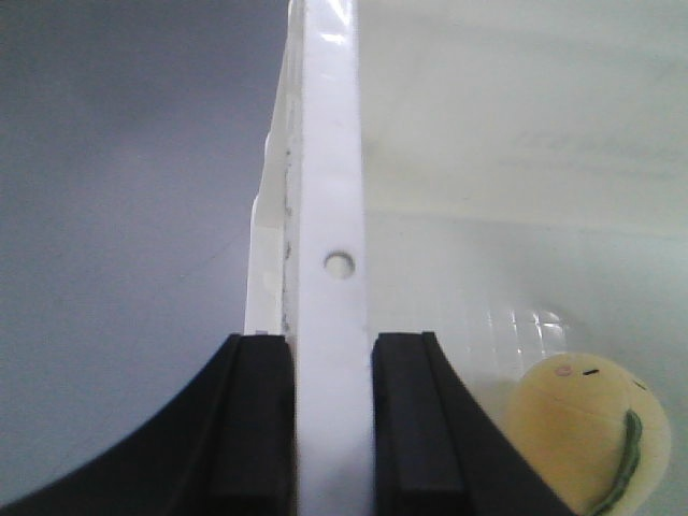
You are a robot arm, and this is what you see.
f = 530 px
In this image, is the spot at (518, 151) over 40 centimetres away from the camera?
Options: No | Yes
No

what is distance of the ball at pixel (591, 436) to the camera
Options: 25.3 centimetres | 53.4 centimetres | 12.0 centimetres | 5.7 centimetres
25.3 centimetres

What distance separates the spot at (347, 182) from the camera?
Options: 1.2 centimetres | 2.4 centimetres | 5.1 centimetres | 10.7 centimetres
10.7 centimetres

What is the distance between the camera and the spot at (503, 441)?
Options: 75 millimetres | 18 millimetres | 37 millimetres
75 millimetres

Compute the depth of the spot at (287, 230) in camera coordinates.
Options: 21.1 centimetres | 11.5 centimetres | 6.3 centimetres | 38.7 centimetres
11.5 centimetres

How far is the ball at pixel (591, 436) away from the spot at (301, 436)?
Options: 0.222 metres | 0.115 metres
0.222 metres

